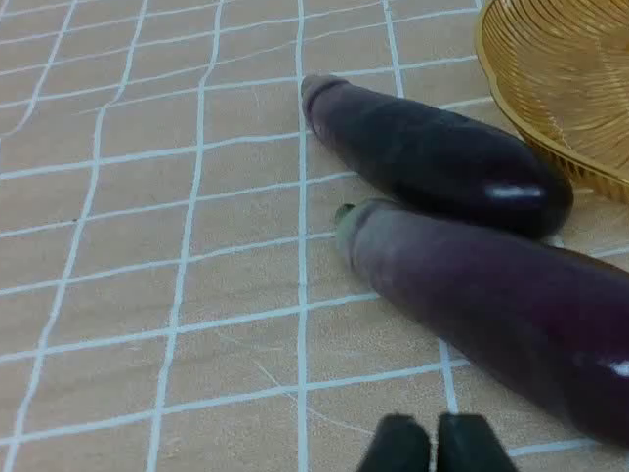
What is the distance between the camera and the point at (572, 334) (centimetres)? 22.7 centimetres.
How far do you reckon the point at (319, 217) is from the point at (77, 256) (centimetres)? 10.1 centimetres or so.
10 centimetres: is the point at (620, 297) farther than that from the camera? Yes
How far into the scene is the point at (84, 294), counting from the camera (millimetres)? Close to 356 millimetres.
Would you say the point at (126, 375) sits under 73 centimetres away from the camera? Yes
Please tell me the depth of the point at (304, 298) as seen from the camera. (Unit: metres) The depth is 0.326 metres.
